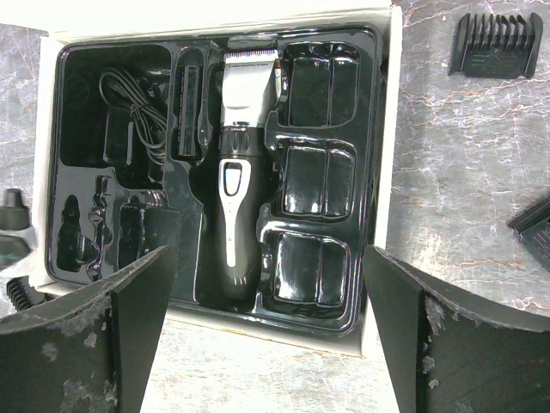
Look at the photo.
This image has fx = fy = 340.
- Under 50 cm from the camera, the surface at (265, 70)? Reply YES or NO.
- YES
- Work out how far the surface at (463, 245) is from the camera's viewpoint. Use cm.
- 23.6 cm
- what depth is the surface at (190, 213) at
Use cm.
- 24.1 cm
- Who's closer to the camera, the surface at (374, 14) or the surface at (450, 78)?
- The surface at (374, 14)
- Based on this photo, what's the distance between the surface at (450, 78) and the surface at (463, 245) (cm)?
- 11.9 cm
